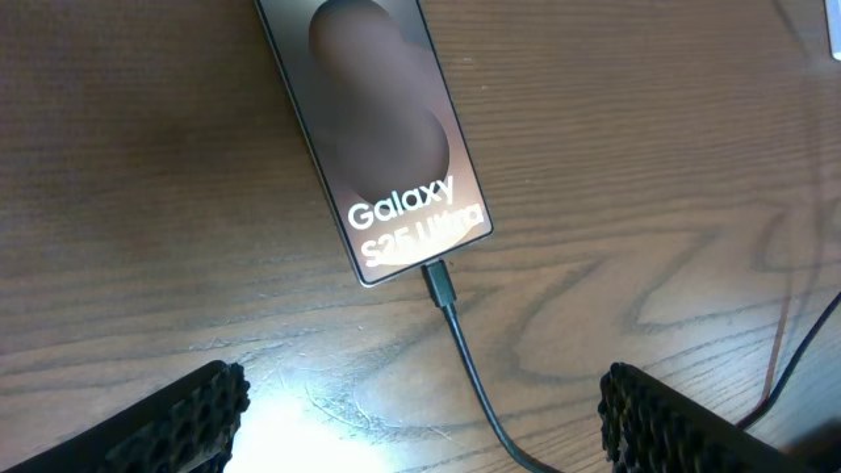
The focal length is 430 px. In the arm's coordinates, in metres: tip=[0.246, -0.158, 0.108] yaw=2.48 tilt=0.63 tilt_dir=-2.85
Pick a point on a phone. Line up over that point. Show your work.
Phone: pixel (351, 45)
Spot straight below the gripper: (323, 317)
Error right in the picture ≈ 0.007 m
Error up in the picture ≈ 0.129 m
Picture right, in the arm's axes = (cos(yaw), sin(yaw)) = (cos(2.48), sin(2.48)) = (-0.789, 0.614)
Picture up, in the arm's axes = (-sin(yaw), cos(yaw)) = (-0.614, -0.789)
Move = error right · picture right + error up · picture up = 0.007 · (-0.789, 0.614) + 0.129 · (-0.614, -0.789) = (-0.085, -0.097) m
Goal = tip + move = (0.246, -0.158) + (-0.085, -0.097) = (0.161, -0.255) m
Length of the move = √((-0.085)² + (-0.097)²) = 0.129 m
Lined up before moving (within 0.02 m)? 0.129 ≥ 0.02, so no
